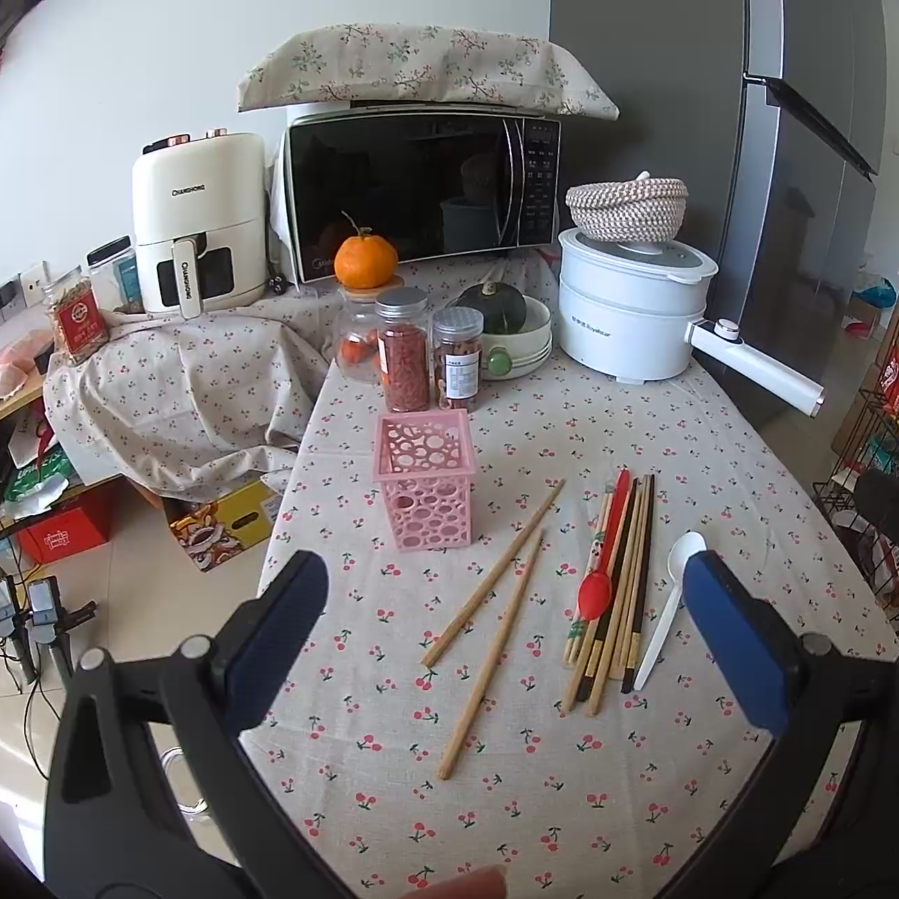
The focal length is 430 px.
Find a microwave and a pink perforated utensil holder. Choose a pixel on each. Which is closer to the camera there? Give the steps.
Microwave: pixel (439, 179), depth ≈ 55.9 cm
Pink perforated utensil holder: pixel (416, 497), depth ≈ 31.8 cm
Comparison: 31.8 < 55.9
Answer: pink perforated utensil holder
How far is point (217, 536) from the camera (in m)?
0.62
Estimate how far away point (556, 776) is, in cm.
21.2
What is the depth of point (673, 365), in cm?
57.2
